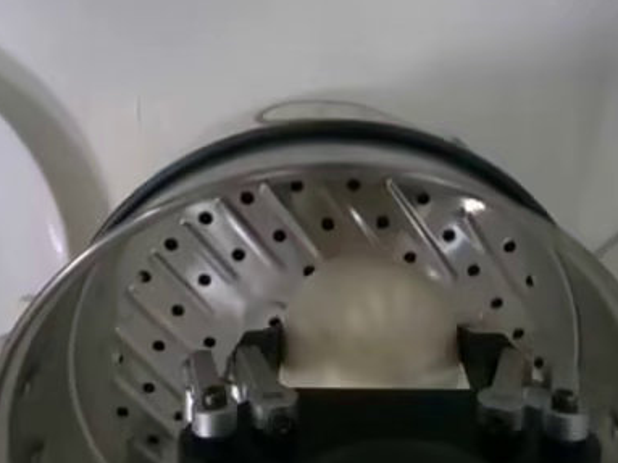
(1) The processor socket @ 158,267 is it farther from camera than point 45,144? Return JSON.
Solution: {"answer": null}
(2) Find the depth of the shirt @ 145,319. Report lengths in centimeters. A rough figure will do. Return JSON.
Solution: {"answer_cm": null}
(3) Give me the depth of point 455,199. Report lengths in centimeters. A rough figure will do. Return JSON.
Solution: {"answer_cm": 26}
